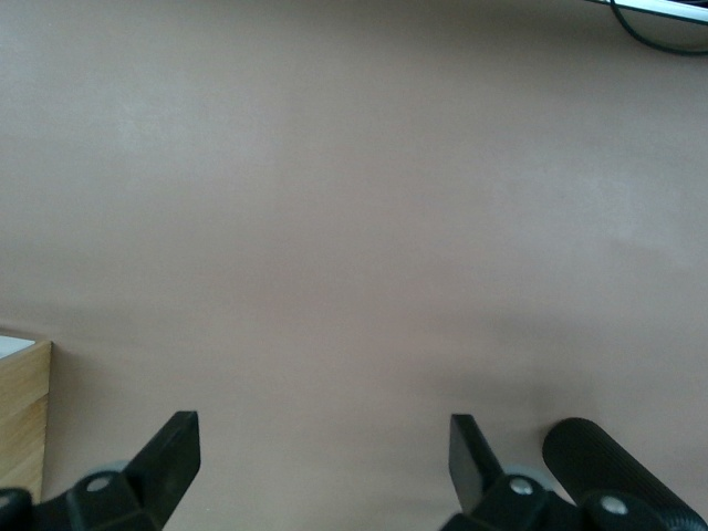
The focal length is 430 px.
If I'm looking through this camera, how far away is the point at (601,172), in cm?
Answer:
approx. 56.0 centimeters
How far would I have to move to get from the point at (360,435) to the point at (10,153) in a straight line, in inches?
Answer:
approx. 23.2 inches
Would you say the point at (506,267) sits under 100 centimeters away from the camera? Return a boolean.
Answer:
true
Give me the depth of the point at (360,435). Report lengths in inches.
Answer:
approx. 23.9 inches
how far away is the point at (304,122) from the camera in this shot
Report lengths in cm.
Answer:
approx. 54.1 centimeters
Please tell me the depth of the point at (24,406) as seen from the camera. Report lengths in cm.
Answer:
approx. 53.5 centimeters
